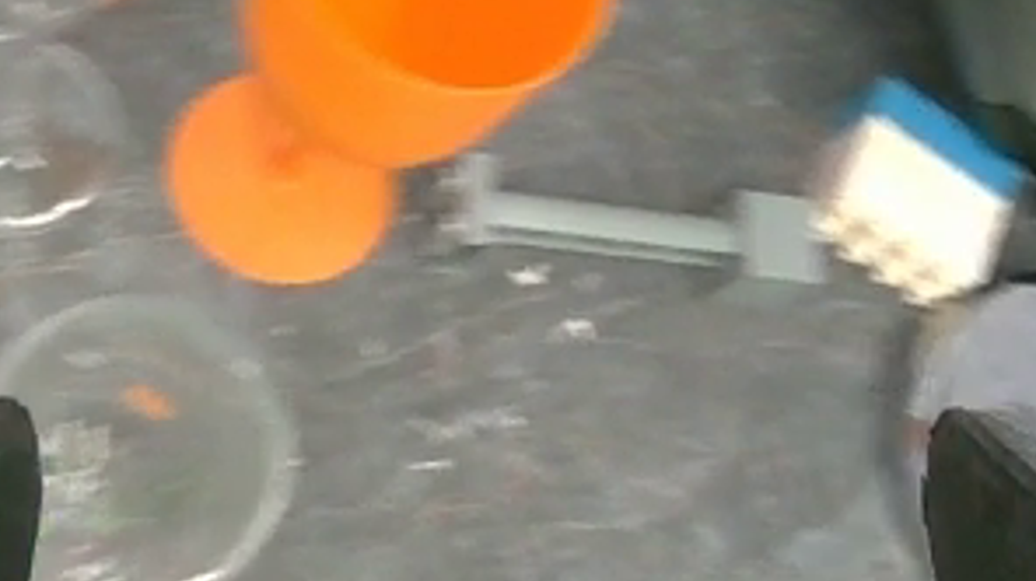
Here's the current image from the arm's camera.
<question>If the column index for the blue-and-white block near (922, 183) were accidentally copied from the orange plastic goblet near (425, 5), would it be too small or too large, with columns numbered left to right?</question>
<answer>Too small.</answer>
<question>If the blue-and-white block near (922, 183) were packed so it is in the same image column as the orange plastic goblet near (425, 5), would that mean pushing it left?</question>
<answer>Yes.</answer>
